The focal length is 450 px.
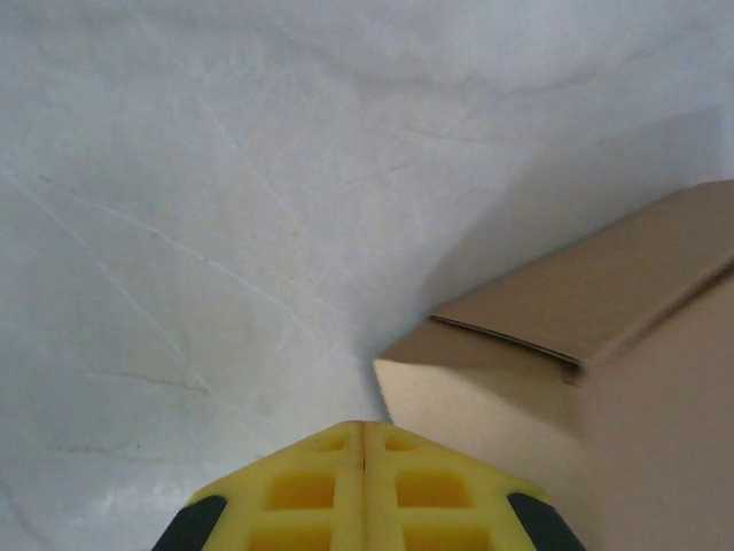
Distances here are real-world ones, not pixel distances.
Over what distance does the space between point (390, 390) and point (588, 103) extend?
0.122 meters

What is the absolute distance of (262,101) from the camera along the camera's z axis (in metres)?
0.103

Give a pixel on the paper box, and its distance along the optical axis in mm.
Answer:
[596,344], 90 mm

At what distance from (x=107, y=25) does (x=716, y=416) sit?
0.539 feet

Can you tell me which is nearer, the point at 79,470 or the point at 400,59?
the point at 79,470

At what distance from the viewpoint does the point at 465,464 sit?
7.2 centimetres

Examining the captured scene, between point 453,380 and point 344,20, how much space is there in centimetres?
9.1

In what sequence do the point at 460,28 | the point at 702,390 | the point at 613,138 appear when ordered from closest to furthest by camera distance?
the point at 702,390 → the point at 460,28 → the point at 613,138

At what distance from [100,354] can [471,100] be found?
11.7 centimetres

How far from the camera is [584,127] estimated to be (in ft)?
0.518

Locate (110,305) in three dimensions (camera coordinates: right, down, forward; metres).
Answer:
(-0.052, 0.006, 0.093)

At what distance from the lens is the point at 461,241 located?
5.39 inches

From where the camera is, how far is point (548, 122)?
0.149 m

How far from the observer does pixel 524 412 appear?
94 mm

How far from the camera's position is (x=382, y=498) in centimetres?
6.3

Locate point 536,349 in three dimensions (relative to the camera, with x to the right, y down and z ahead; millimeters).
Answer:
(39, 16, 98)

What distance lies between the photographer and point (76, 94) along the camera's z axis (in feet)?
0.282

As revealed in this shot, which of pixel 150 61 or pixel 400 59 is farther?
pixel 400 59
